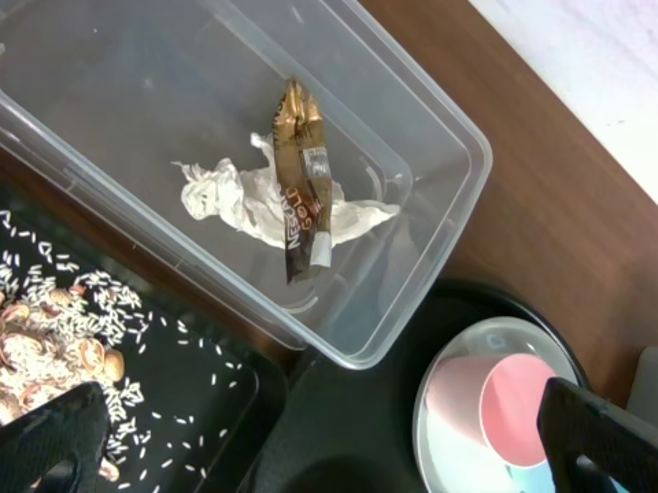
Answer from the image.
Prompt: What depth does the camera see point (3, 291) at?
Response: 26.6 cm.

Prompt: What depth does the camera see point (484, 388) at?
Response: 30.2 cm.

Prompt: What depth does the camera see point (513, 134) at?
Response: 47.0 cm.

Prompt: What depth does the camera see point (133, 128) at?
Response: 31.1 cm.

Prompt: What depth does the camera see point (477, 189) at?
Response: 29.3 cm.

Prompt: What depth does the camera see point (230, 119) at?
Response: 34.1 cm.

